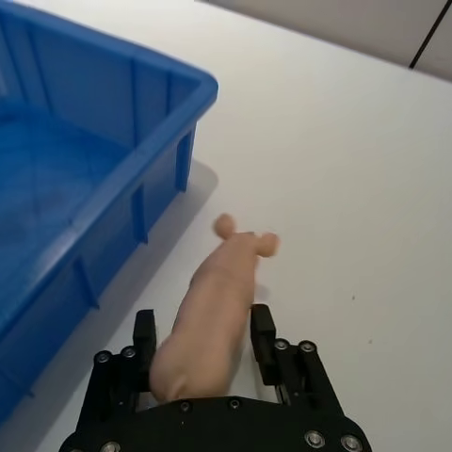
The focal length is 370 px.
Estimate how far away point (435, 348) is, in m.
0.194
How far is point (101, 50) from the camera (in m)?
0.213
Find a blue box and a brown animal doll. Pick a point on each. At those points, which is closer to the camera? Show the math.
Blue box: pixel (44, 129), depth: about 26.4 cm
Brown animal doll: pixel (195, 363), depth: about 14.1 cm
Compare the depths: 14.1 < 26.4
Closer: brown animal doll
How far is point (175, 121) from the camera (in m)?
0.175
